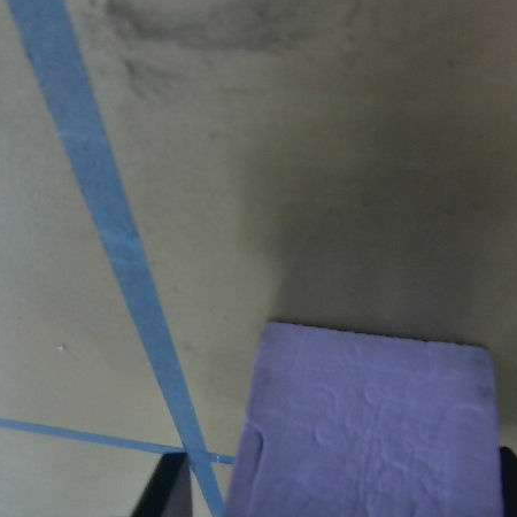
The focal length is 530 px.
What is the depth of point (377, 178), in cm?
10.0
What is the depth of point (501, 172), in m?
0.09
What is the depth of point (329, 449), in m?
0.12
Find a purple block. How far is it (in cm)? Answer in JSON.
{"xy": [368, 444], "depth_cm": 11.7}
